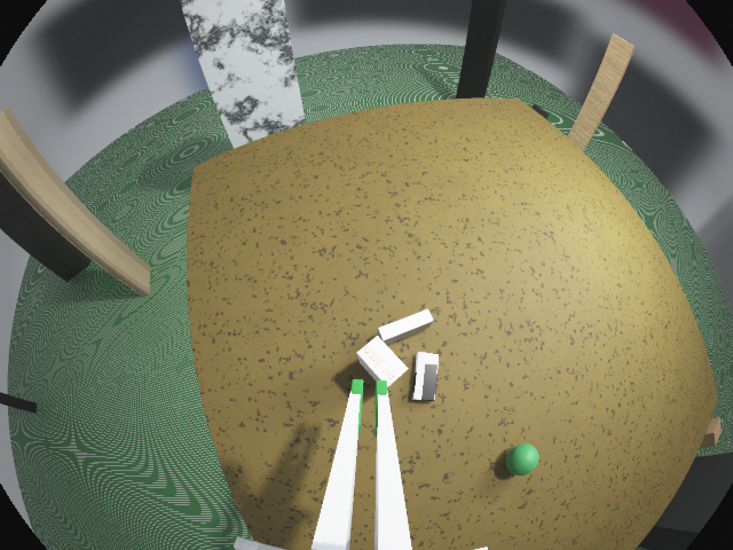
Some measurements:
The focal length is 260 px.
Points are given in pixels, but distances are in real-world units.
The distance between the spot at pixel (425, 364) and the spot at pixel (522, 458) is 16 centimetres.
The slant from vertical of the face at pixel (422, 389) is 90 deg.
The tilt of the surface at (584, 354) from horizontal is 0 deg.
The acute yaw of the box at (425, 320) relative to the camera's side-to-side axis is 20 deg.
